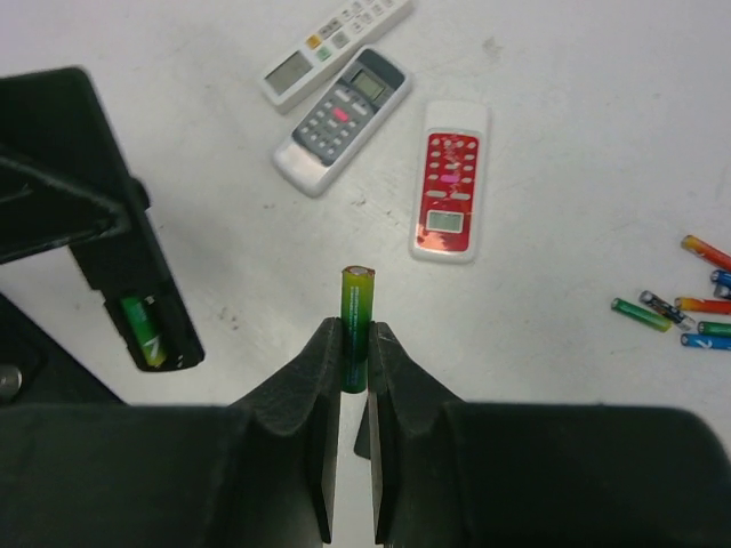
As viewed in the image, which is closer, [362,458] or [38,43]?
[362,458]

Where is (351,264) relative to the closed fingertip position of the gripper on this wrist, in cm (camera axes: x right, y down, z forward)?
(-0.7, -2.6, 23.3)

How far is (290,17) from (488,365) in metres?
0.350

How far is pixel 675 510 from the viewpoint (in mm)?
29

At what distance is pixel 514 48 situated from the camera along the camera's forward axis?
37.9cm

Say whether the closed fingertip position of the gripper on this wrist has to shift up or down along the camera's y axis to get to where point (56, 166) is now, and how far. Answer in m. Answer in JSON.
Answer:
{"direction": "up", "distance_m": 0.061}

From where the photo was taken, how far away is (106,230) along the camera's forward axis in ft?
0.607

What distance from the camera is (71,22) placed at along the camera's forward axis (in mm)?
424

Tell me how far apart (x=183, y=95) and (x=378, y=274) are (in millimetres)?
243

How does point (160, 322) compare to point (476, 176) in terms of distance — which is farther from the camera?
point (476, 176)

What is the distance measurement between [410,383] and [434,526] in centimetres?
5.1

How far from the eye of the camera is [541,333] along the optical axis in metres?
0.362

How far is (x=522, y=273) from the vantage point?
36.7cm

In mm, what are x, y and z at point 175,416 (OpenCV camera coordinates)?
(-14, 11, 33)

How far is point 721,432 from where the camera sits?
0.343m

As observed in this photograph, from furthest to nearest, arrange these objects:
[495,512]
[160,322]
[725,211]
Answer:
[725,211] > [160,322] > [495,512]

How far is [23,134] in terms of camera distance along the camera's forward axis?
0.171 m

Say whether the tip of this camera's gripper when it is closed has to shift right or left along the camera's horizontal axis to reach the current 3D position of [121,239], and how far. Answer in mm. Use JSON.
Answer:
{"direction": "left", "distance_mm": 103}

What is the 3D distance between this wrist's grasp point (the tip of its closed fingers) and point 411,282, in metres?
0.231

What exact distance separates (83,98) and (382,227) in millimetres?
248

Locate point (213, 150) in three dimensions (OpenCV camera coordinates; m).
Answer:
(-0.134, -0.110, 0.401)

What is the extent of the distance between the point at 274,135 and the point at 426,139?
13.4cm

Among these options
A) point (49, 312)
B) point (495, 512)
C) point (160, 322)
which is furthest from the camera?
point (49, 312)

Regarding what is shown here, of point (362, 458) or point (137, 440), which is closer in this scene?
point (137, 440)

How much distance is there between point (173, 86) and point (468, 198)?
28.6cm

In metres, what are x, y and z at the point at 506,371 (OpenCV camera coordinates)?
(0.116, 0.080, 0.363)

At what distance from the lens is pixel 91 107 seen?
0.169m
